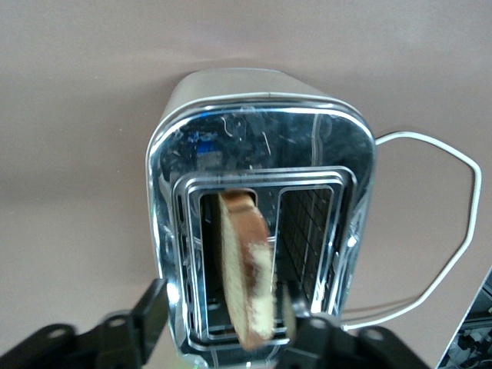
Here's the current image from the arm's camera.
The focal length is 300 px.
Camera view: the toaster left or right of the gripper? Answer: Pretty sure it's right.
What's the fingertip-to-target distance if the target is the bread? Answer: It measures 17 millimetres.
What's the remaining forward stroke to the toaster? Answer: Close to 25 millimetres.
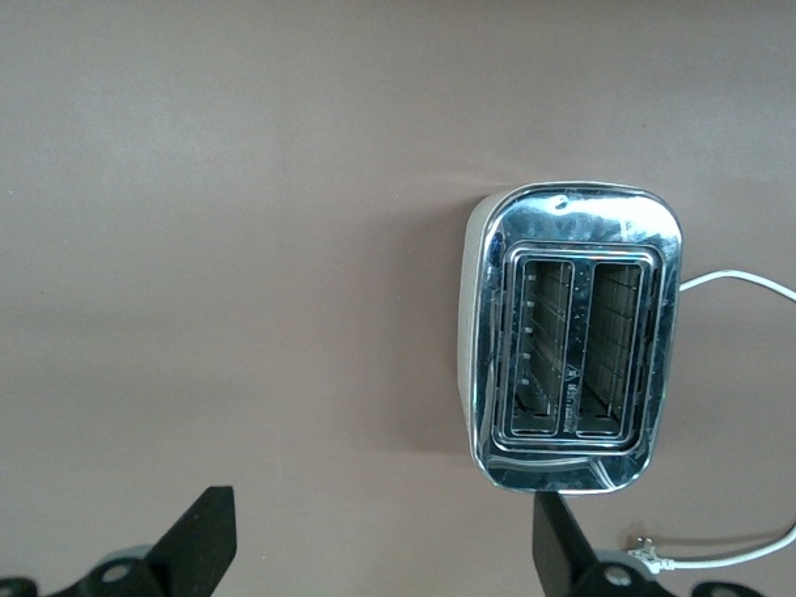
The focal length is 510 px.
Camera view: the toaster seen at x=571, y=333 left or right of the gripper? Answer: Pretty sure it's right.
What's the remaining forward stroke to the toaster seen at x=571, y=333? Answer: Close to 228 millimetres.
